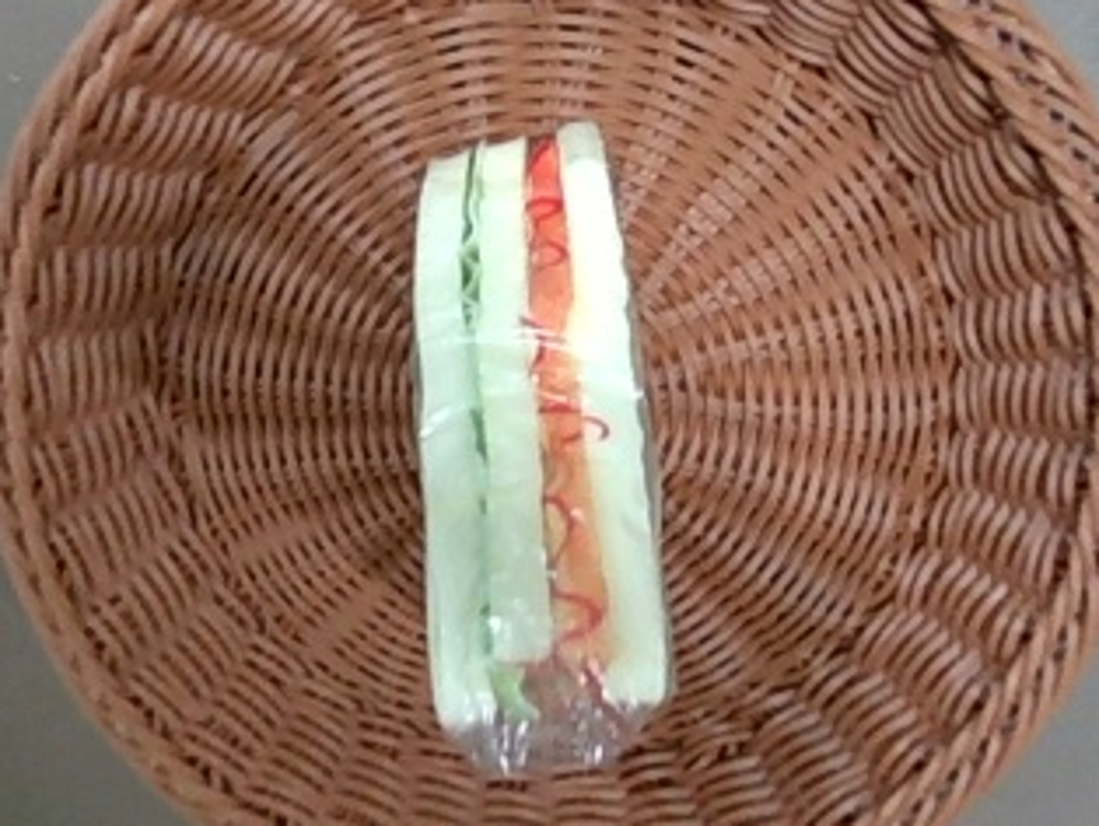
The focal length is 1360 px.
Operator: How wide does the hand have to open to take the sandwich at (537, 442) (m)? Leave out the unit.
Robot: 0.050
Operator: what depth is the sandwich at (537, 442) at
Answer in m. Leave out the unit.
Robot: 0.296
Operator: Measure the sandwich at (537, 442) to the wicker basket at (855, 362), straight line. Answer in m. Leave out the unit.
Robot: 0.116
